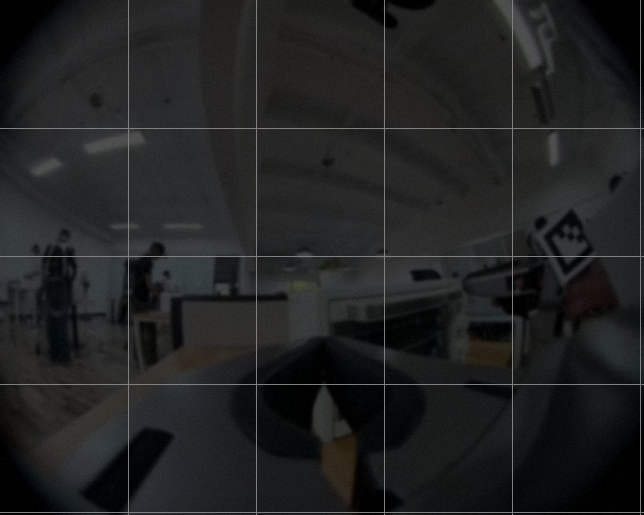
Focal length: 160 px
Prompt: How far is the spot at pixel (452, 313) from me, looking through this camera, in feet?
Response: 1.0

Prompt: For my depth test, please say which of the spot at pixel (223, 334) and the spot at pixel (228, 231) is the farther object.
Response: spot at pixel (228, 231)

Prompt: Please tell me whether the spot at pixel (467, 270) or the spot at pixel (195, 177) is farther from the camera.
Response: spot at pixel (467, 270)

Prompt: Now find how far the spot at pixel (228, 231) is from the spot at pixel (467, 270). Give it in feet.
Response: 26.9

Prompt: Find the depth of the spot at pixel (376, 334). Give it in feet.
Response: 0.8

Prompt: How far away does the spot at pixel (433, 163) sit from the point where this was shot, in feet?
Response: 9.6

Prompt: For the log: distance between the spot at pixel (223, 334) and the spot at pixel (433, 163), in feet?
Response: 15.0

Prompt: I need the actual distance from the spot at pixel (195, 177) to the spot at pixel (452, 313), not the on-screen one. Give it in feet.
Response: 15.2

